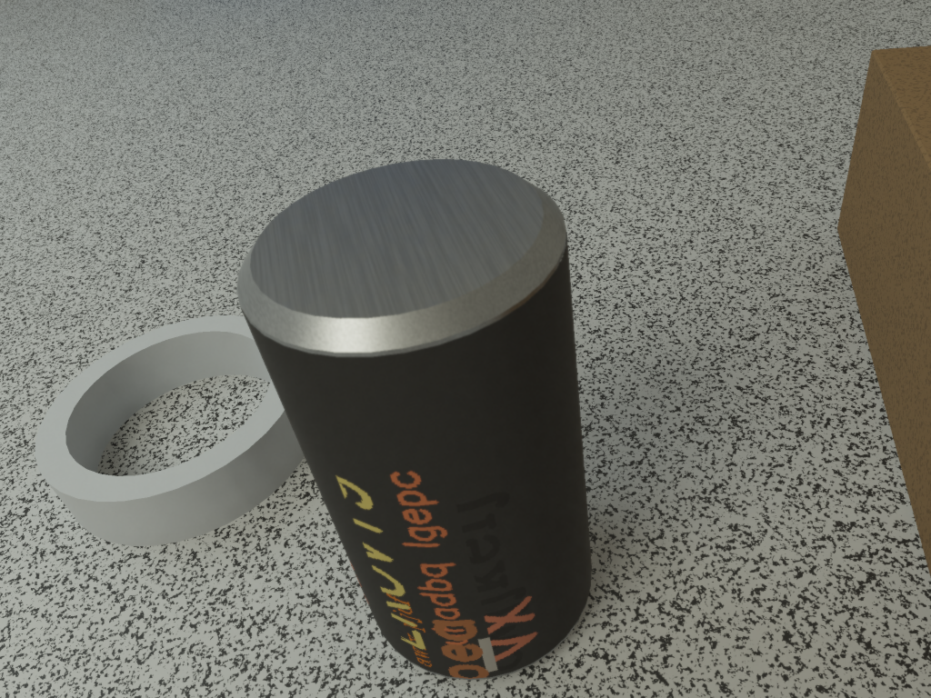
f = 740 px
Along the viewing direction, how far away is the can at x=435, y=402?
The depth is 131 mm.
How far does the point at x=191, y=320 lie from the point of view of this shot?
310 mm from the camera.
Of the point at x=374, y=577 and the point at x=691, y=517, which has the smaller depth?
I'd say the point at x=374, y=577.
What's the distance to the point at x=314, y=315 from the camera position?
126 mm, roughly.
Which has the larger distance to the camera, the point at x=575, y=287 or the point at x=351, y=550?
The point at x=575, y=287 sits farther back.
How far is the point at x=314, y=315 from the can at x=435, y=402?
I'd say 26 mm.
How far away from the viewer does the point at x=134, y=413 sit?
It's about 306 mm away.
